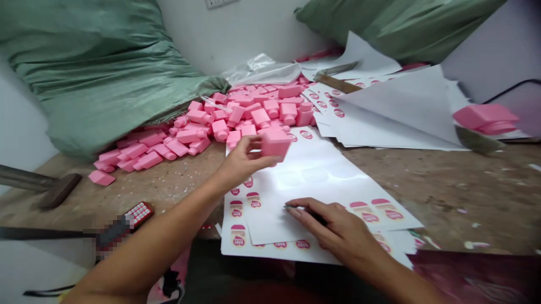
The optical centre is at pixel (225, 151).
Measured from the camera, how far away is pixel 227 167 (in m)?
0.200

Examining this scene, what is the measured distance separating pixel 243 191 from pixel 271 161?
0.436 feet

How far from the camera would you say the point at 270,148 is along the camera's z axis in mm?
204

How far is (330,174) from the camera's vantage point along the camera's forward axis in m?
0.267

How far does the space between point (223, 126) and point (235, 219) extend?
0.301 meters

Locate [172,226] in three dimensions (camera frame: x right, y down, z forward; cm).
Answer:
(-7.1, 13.2, 17.6)

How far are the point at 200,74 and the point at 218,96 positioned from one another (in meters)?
0.408

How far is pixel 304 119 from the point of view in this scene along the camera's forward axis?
0.388 meters

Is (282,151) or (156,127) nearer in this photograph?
(282,151)

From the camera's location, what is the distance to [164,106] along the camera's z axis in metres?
0.414

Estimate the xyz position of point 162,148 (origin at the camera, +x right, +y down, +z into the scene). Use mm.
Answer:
(-206, -14, 433)

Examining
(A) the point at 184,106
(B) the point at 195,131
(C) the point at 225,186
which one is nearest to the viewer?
(C) the point at 225,186

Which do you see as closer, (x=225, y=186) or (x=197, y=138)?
(x=225, y=186)

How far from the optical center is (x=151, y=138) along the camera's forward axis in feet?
1.464

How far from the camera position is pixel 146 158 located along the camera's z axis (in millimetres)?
431

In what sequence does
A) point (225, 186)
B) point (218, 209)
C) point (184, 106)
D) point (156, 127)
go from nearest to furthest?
point (225, 186) < point (218, 209) < point (184, 106) < point (156, 127)

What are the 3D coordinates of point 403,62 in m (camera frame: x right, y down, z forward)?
(0.588, -0.391, 0.435)

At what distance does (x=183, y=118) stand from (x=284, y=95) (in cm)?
37.1

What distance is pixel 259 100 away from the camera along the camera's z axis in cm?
45.9

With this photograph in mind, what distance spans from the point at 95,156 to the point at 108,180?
142 millimetres

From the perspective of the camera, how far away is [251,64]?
82.8 cm

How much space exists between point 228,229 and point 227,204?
5.3 centimetres

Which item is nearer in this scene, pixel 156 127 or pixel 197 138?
pixel 197 138
